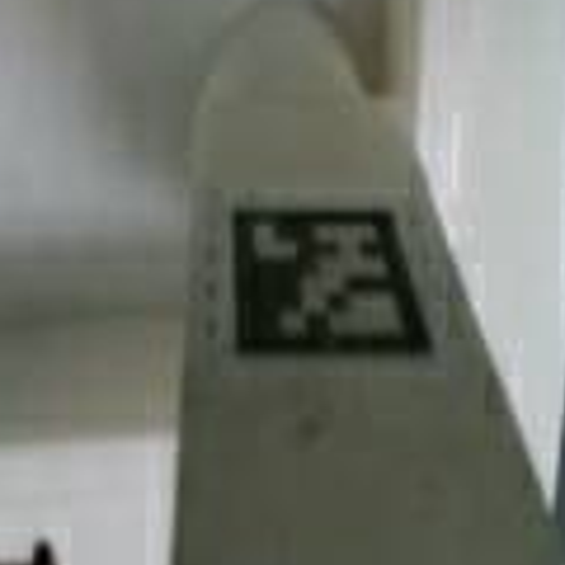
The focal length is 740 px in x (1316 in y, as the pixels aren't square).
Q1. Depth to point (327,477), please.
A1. about 7.0 centimeters

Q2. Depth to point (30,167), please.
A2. about 13.7 centimeters

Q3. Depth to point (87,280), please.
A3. about 14.4 centimeters

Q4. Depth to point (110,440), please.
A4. about 12.5 centimeters

